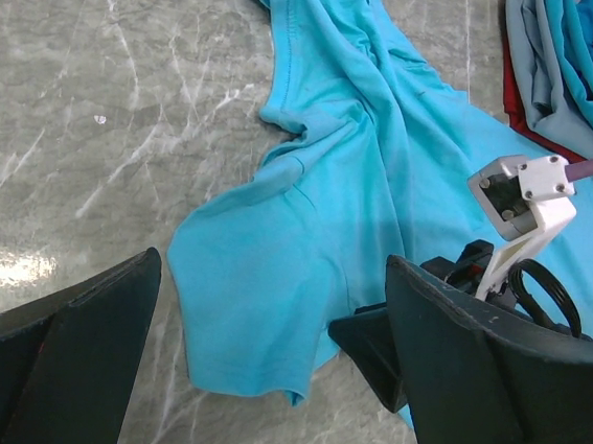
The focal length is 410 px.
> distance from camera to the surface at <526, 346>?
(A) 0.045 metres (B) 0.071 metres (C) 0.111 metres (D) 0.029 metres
(B)
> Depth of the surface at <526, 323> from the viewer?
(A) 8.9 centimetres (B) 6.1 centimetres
(A)
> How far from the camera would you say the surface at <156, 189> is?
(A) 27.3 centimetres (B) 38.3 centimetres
(A)
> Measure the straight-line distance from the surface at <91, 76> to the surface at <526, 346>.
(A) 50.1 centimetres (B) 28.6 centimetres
(B)
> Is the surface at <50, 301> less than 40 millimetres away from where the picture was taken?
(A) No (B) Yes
(A)
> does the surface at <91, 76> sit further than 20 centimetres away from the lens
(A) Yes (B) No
(A)
